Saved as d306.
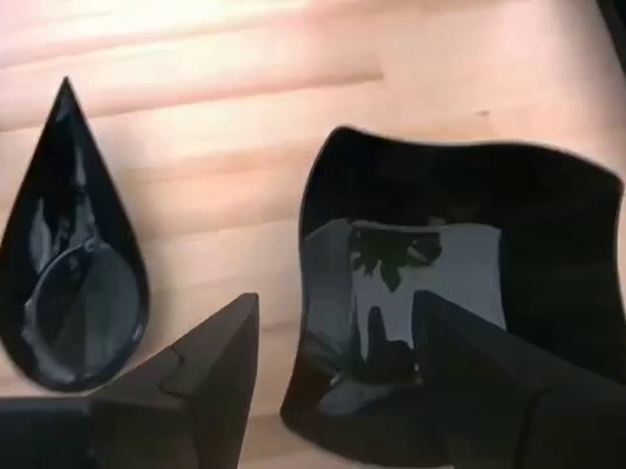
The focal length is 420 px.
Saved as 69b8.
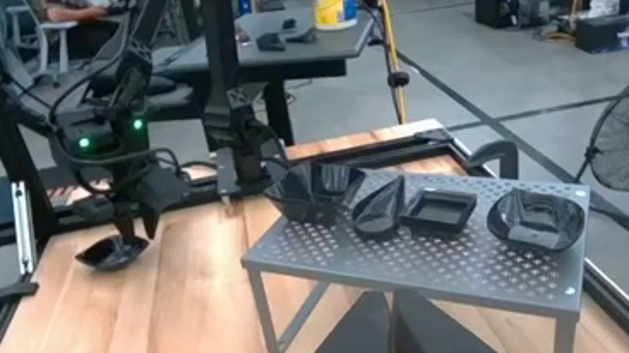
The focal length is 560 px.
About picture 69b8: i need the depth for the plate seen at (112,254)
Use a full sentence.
In camera coordinates, the plate seen at (112,254) has a depth of 83.4 centimetres.
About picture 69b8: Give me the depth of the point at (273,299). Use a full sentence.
As far as I can tell, the point at (273,299) is 71.6 centimetres from the camera.
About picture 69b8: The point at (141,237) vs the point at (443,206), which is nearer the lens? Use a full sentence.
Of the point at (141,237) and the point at (443,206), the shallower in depth is the point at (443,206).
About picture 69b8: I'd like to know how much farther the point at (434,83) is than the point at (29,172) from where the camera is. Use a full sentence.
From the viewpoint, the point at (434,83) is farther than the point at (29,172) by approximately 298.6 centimetres.
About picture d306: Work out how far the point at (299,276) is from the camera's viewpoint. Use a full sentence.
The point at (299,276) has a depth from the camera of 14.3 centimetres.
